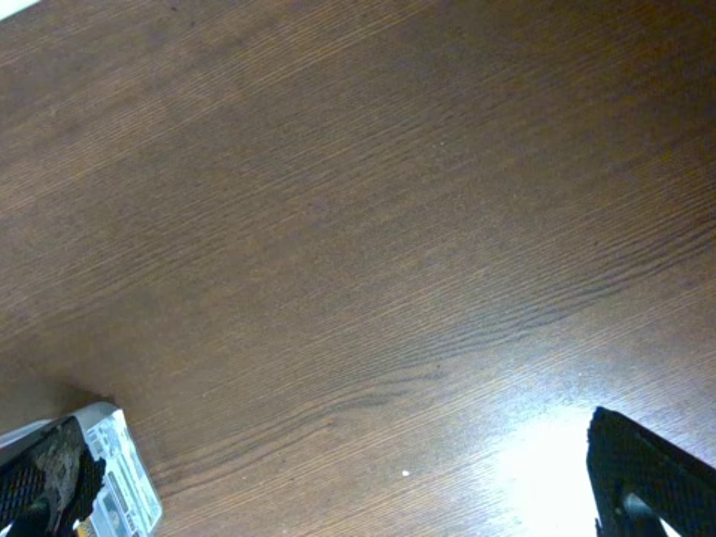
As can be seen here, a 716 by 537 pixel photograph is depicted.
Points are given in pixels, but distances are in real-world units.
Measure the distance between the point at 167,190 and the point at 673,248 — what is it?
0.413 meters

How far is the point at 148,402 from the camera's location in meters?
0.382

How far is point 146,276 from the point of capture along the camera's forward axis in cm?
38.2

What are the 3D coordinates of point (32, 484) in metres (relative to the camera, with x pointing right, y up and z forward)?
(-0.049, -0.033, 0.069)

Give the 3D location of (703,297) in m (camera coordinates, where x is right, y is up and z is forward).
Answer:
(0.277, -0.023, 0.412)

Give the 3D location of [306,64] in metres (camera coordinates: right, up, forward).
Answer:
(-0.043, 0.166, 0.392)

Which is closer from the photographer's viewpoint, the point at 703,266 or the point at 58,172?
the point at 58,172

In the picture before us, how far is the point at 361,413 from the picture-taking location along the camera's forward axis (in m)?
0.394

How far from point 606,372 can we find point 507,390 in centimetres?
8.1

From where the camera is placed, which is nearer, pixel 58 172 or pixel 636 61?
pixel 58 172

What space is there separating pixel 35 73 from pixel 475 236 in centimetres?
38.7

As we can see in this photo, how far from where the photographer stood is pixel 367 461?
15.52 inches

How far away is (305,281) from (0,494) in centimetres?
32.9

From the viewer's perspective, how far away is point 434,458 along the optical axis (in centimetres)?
39.8

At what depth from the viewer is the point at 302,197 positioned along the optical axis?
15.38 inches

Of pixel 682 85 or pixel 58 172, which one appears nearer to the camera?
pixel 58 172

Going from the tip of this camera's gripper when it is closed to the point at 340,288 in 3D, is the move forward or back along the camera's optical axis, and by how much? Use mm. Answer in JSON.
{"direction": "forward", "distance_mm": 298}

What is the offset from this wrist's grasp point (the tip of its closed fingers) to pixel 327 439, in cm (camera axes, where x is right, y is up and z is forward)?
(-1.7, -10.4, 29.8)

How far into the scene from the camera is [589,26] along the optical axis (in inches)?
16.01

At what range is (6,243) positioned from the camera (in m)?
0.375

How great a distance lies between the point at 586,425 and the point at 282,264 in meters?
0.278

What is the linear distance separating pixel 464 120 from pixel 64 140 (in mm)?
329

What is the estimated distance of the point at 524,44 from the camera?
403 mm

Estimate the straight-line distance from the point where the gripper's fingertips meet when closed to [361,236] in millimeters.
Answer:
305

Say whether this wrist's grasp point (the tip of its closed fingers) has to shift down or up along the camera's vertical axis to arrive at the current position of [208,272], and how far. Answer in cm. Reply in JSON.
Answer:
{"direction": "up", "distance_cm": 3.1}
